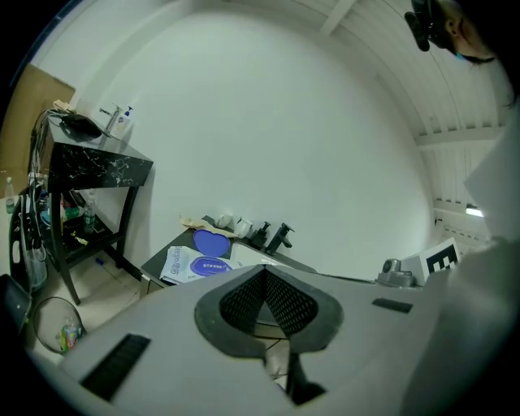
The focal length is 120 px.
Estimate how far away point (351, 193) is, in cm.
70.1
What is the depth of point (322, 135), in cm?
62.0
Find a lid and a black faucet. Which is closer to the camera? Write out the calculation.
Lid: at (212, 244), depth ≈ 32.6 cm
Black faucet: at (279, 239), depth ≈ 63.3 cm
Depths: 32.6 < 63.3
Answer: lid
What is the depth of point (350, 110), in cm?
61.0
